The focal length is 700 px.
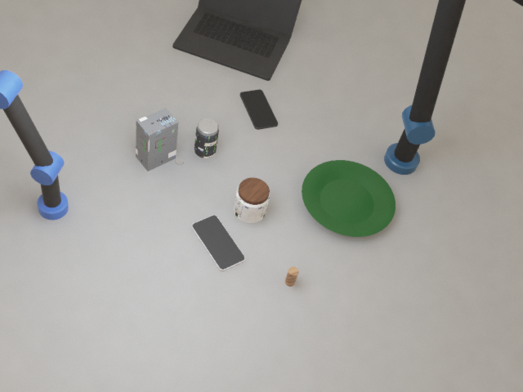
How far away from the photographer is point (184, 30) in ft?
7.423

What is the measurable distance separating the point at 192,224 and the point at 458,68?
44.78 inches

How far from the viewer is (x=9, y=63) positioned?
2.076 metres

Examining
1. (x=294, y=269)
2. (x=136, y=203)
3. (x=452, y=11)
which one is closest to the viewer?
(x=452, y=11)

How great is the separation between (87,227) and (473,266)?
40.24 inches

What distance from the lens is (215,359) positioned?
1604mm

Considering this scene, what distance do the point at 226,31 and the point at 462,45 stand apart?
0.835m

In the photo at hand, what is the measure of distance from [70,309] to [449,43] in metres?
1.095

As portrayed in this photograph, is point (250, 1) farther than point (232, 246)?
Yes

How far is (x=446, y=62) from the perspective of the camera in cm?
172.8

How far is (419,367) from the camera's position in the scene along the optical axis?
1667 mm

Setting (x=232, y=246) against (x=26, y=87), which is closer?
(x=232, y=246)

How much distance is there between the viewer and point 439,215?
1.964 meters

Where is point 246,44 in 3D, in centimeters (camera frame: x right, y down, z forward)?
(-4.9, -49.3, 226.5)

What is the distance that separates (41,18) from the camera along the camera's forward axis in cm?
221.6

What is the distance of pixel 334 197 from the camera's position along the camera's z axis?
1943 mm

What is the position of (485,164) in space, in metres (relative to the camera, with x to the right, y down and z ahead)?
(0.680, -0.095, 2.112)

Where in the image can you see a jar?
(206, 138)
